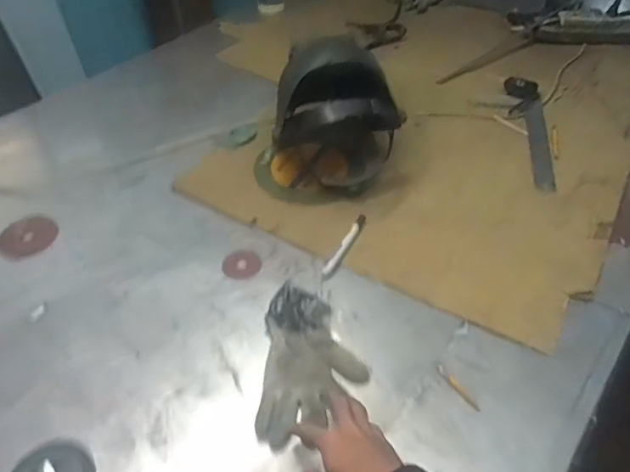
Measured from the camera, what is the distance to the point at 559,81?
1194 millimetres

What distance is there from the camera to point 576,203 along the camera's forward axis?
2.979ft

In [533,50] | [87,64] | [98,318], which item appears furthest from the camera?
[87,64]

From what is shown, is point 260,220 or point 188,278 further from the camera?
point 260,220

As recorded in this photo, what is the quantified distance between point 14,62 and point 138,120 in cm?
48.0

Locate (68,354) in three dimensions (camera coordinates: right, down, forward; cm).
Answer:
(-34.6, 16.6, 72.4)

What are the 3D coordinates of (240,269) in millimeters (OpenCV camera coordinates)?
(-119, 54, 825)

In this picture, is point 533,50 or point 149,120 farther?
point 533,50

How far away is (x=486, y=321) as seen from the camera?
75.1cm

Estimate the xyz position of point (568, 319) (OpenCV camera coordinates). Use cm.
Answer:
(36.6, 12.1, 74.5)

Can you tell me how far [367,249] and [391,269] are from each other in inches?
2.19

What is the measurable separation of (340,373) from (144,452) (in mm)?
259

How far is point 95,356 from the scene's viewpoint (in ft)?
2.371

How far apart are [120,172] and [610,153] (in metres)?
0.947

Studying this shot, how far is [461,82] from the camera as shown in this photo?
118.2 centimetres

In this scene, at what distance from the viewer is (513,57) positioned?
1328 mm

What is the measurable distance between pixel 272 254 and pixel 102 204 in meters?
0.341

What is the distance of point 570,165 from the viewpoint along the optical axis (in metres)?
0.972

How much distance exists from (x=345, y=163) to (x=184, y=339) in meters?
0.452

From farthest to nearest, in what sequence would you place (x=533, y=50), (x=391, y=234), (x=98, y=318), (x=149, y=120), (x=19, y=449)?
(x=533, y=50)
(x=149, y=120)
(x=391, y=234)
(x=98, y=318)
(x=19, y=449)

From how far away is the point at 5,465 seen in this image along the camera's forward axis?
0.610 metres

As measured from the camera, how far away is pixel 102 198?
3.115 feet
